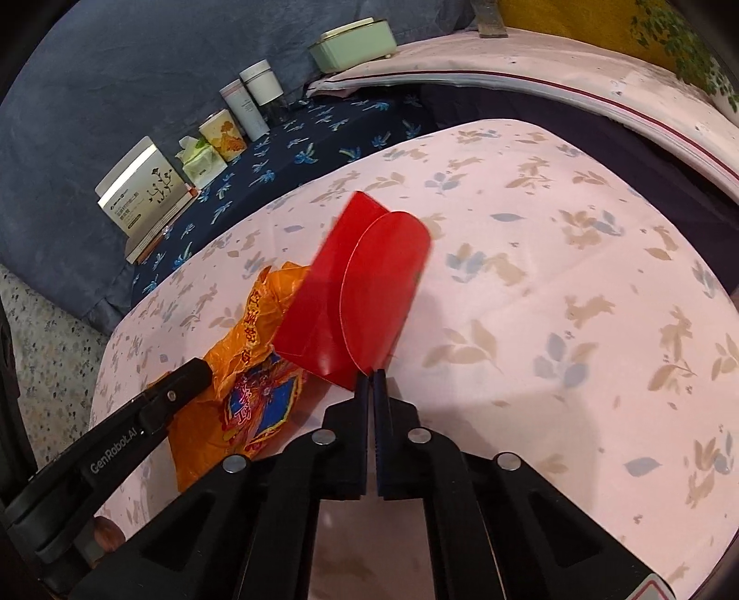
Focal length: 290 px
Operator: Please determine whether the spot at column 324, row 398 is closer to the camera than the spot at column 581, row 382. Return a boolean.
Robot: False
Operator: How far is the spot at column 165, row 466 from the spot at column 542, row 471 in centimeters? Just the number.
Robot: 23
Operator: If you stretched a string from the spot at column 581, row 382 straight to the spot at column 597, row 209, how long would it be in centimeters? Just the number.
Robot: 12
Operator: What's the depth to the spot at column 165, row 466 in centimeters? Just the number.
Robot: 14
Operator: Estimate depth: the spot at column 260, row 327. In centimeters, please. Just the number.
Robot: 13
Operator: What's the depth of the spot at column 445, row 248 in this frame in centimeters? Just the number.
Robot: 16
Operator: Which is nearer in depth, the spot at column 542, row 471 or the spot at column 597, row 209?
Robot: spot at column 542, row 471
